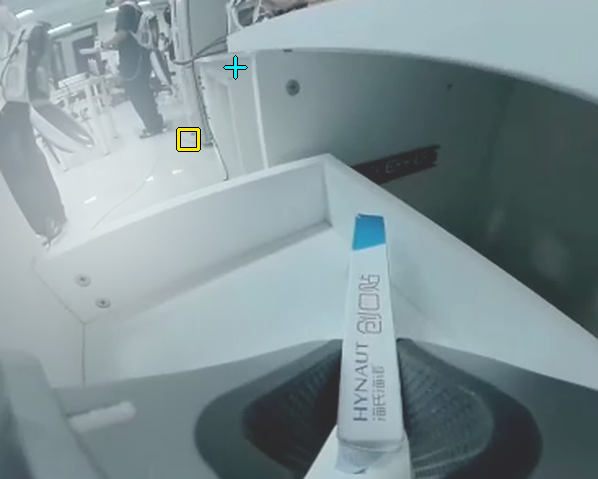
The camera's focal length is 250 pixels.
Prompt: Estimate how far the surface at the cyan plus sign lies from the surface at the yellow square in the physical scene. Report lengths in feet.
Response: roughly 7 ft

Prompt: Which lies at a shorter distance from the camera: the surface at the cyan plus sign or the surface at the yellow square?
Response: the surface at the cyan plus sign

